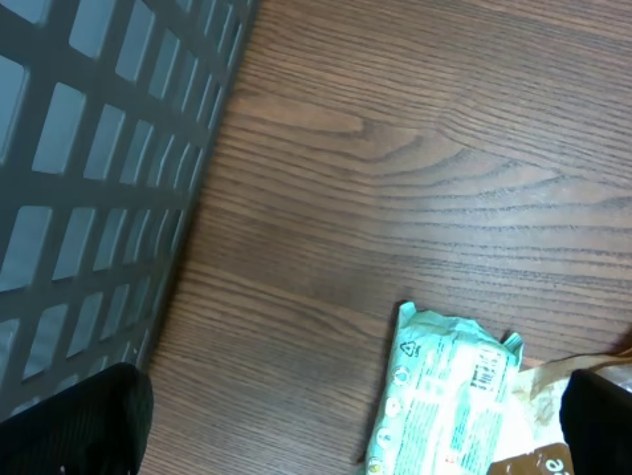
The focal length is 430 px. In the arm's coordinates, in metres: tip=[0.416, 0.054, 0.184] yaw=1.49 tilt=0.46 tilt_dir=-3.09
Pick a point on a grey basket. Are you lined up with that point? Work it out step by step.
Grey basket: pixel (78, 84)
Where the gripper would land: (366, 289)
Offset right in the picture ≈ -0.086 m
Offset up in the picture ≈ 0.079 m
Picture right, in the arm's axes = (cos(yaw), sin(yaw)) = (cos(1.49), sin(1.49)) = (0.081, 0.997)
Picture up, in the arm's axes = (-sin(yaw), cos(yaw)) = (-0.997, 0.081)
Move = offset right * picture right + offset up * picture up = -0.086 * (0.081, 0.997) + 0.079 * (-0.997, 0.081) = (-0.086, -0.079) m
New position = tip + move = (0.416, 0.054) + (-0.086, -0.079) = (0.330, -0.025) m
Distance to move = sqrt((-0.086)^2 + (-0.079)^2) = 0.117 m
Lined up (within 0.02 m)? 0.117 >= 0.02, so no
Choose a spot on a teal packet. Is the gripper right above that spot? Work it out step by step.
Teal packet: pixel (452, 369)
Where the gripper would land: (366, 289)
Offset right in the picture ≈ 0.052 m
Offset up in the picture ≈ -0.044 m
Picture right, in the arm's axes = (cos(yaw), sin(yaw)) = (cos(1.49), sin(1.49)) = (0.081, 0.997)
Picture up, in the arm's axes = (-sin(yaw), cos(yaw)) = (-0.997, 0.081)
Move = offset right * picture right + offset up * picture up = 0.052 * (0.081, 0.997) + (-0.044) * (-0.997, 0.081) = (0.048, 0.048) m
New position = tip + move = (0.416, 0.054) + (0.048, 0.048) = (0.464, 0.102) m
Distance to move = sqrt(0.048^2 + 0.048^2) = 0.068 m
Lined up (within 0.02 m)? 0.068 >= 0.02, so no
